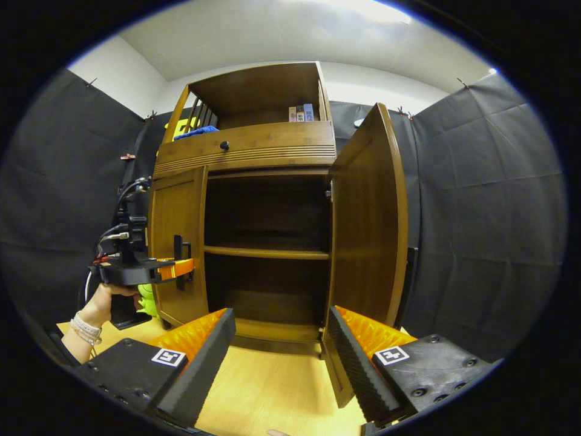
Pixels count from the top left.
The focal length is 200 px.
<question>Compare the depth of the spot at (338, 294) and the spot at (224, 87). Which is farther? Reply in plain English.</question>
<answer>The spot at (224, 87) is the farther one.</answer>
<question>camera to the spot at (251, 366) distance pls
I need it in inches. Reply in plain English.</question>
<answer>Its depth is about 15.8 in.</answer>
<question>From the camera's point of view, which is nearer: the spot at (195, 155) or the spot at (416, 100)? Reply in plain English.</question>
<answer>The spot at (195, 155) is closest.</answer>
